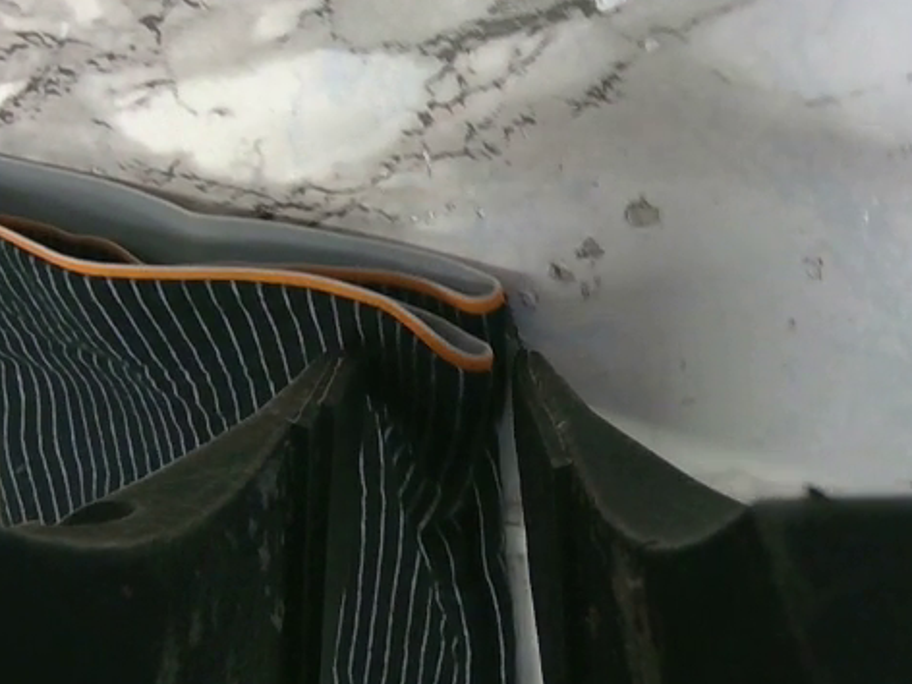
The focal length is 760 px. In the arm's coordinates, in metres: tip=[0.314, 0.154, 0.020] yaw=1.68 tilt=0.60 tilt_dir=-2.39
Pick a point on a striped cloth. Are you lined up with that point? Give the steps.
Striped cloth: at (116, 342)
Where the gripper would land if it went straight down: (438, 369)
Error right in the picture: about -0.079 m
Error up in the picture: about -0.006 m, ignoring height (the point only appears above the landing spot because of the viewpoint)
Picture right, in the arm's axes = (cos(yaw), sin(yaw)) = (cos(1.68), sin(1.68)) = (-0.109, 0.994)
Picture up, in the arm's axes = (-sin(yaw), cos(yaw)) = (-0.994, -0.109)
Move = error right * picture right + error up * picture up = -0.079 * (-0.109, 0.994) + (-0.006) * (-0.994, -0.109) = (0.015, -0.078) m
Goal = tip + move = (0.314, 0.154) + (0.015, -0.078) = (0.329, 0.076) m
Distance to move = sqrt(0.015^2 + (-0.078)^2) = 0.079 m
Lined up (within 0.02 m)? 0.079 >= 0.02, so no
